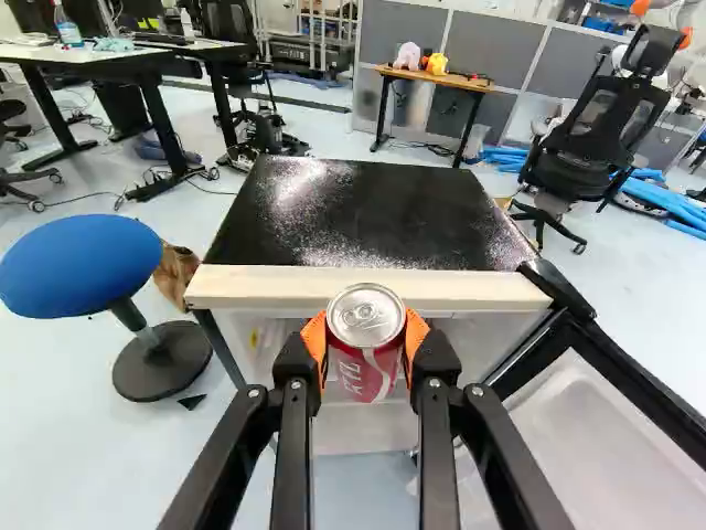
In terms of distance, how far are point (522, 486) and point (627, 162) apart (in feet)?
6.721

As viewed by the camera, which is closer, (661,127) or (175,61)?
(175,61)

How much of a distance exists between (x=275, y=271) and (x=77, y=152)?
318.8 cm

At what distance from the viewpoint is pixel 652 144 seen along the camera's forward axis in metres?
2.505

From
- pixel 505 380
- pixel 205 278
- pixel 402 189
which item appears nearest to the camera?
pixel 205 278

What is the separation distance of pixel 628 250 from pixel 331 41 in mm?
5224

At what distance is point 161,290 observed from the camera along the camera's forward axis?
122.7 centimetres

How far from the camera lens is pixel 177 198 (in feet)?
5.945

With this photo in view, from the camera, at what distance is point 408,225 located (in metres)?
0.411

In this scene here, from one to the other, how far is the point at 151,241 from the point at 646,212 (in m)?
3.651

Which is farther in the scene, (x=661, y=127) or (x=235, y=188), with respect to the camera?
(x=661, y=127)

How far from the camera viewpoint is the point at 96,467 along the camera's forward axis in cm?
76.0

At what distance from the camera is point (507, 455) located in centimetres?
9.4

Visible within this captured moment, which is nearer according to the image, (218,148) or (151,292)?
(151,292)

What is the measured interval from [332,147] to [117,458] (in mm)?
2741

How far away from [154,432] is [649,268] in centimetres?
295.5

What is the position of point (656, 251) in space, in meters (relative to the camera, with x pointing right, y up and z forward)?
(2.312, 0.196, 2.017)

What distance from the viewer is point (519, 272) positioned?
359 millimetres

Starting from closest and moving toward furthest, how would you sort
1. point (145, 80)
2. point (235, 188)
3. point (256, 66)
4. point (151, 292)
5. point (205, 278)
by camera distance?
point (205, 278)
point (151, 292)
point (145, 80)
point (235, 188)
point (256, 66)

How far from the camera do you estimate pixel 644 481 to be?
270 mm

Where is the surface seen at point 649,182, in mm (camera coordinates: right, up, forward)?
(2845, 930, 2543)

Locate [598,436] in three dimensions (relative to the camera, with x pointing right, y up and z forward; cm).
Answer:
(27.1, -18.6, 29.7)

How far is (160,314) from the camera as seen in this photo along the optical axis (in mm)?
1158
